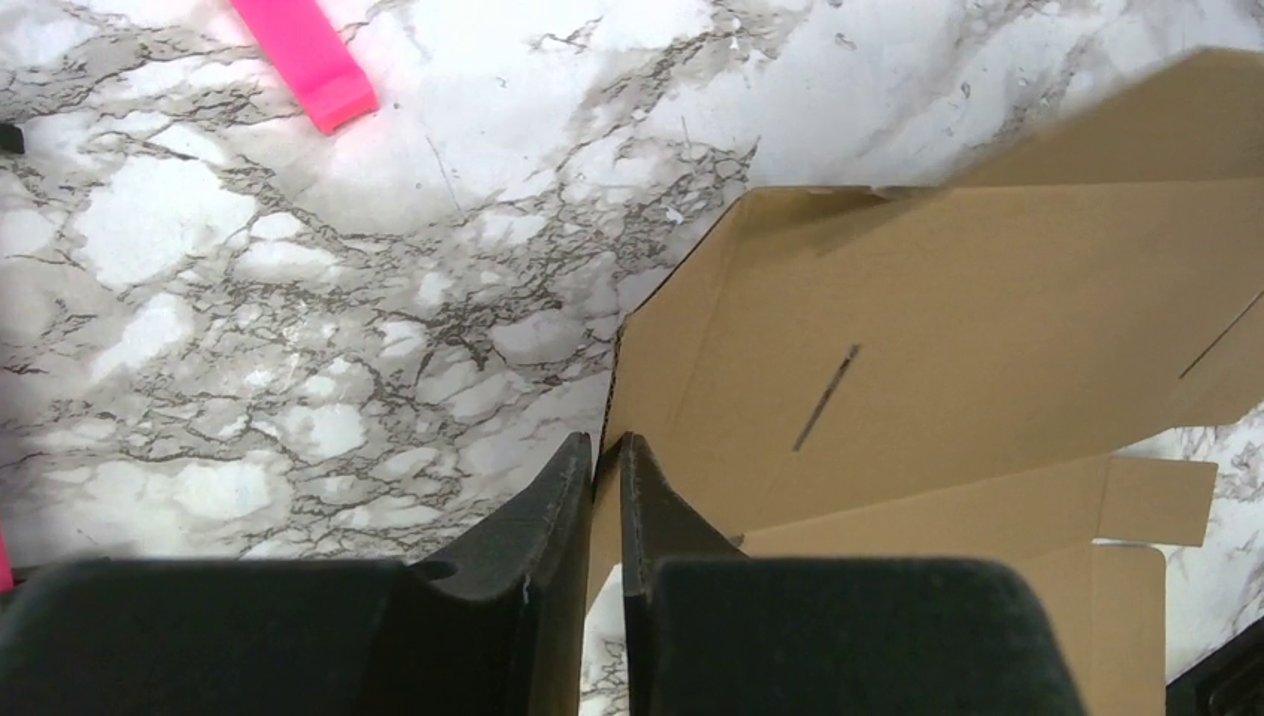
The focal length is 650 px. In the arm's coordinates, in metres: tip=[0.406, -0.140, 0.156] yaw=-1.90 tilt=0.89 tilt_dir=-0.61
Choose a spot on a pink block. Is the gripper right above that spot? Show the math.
Pink block: at (295, 36)
Where the gripper would land: (515, 402)
Offset right in the picture ≈ -0.081 m
Offset up in the picture ≈ 0.137 m
Picture right, in the arm's axes = (cos(yaw), sin(yaw)) = (cos(-1.90), sin(-1.90)) = (-0.323, -0.946)
Picture up, in the arm's axes = (-sin(yaw), cos(yaw)) = (0.946, -0.323)
Move = offset right · picture right + offset up · picture up = -0.081 · (-0.323, -0.946) + 0.137 · (0.946, -0.323) = (0.156, 0.032) m
Target = tip + move = (0.406, -0.140) + (0.156, 0.032) = (0.562, -0.108) m
Length of the move = √(0.156² + 0.032²) = 0.159 m
Lined up (within 0.02 m)? 0.159 ≥ 0.02, so no
